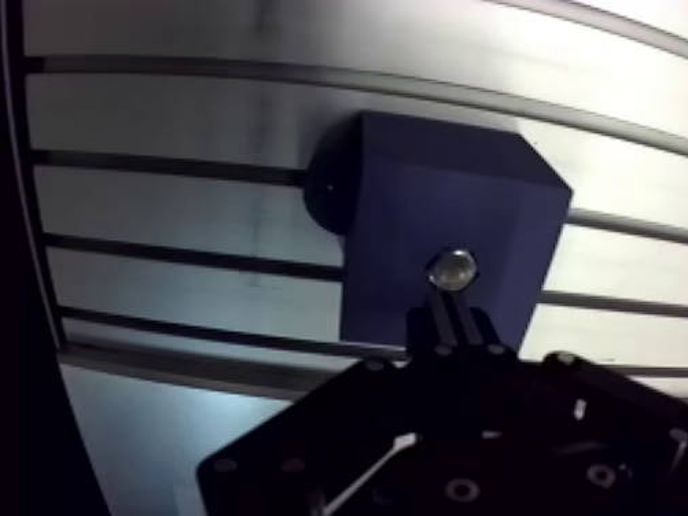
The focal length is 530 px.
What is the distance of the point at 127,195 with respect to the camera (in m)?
0.253

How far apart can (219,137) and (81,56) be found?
8.4 centimetres

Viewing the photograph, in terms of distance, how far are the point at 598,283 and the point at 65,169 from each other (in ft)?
0.968

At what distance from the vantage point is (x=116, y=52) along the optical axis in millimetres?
216

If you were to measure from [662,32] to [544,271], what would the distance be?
143mm

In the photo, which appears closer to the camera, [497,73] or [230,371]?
[497,73]

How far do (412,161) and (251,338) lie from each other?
16.9 centimetres

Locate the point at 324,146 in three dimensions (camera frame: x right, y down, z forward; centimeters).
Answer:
(-0.9, -5.1, 23.8)

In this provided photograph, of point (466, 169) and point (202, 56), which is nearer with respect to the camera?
point (466, 169)

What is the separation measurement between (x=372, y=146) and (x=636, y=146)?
0.145m

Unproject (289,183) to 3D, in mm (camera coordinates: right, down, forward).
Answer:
(-27, -36, 253)

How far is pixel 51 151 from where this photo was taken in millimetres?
246

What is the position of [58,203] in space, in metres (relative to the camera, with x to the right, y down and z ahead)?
(-0.155, -0.030, 0.255)

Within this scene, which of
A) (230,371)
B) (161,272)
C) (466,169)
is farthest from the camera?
(230,371)

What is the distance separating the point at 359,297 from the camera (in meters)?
0.194

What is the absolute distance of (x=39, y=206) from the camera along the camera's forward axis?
0.841ft

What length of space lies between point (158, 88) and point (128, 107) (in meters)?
0.019

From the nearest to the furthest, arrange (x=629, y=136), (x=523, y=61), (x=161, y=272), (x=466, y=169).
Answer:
(x=466, y=169) → (x=523, y=61) → (x=629, y=136) → (x=161, y=272)

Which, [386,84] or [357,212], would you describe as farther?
[386,84]

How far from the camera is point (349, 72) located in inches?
8.95

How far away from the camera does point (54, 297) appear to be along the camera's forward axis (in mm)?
288

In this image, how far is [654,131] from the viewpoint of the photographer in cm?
23.2

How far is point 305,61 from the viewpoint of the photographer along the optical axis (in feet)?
0.716
